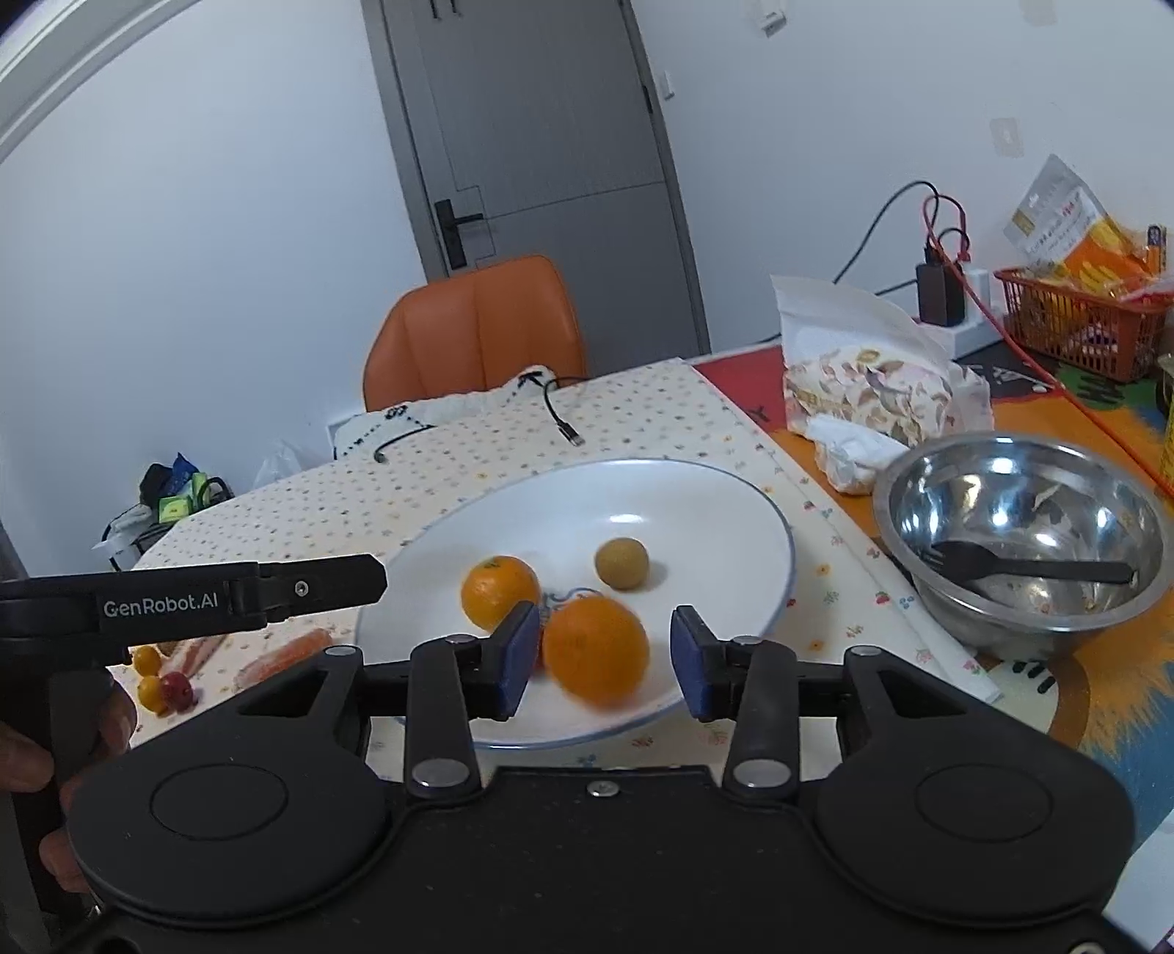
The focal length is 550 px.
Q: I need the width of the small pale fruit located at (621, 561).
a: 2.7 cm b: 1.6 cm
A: a: 2.7 cm
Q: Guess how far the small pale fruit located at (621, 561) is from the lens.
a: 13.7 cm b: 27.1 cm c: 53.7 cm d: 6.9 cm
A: b: 27.1 cm
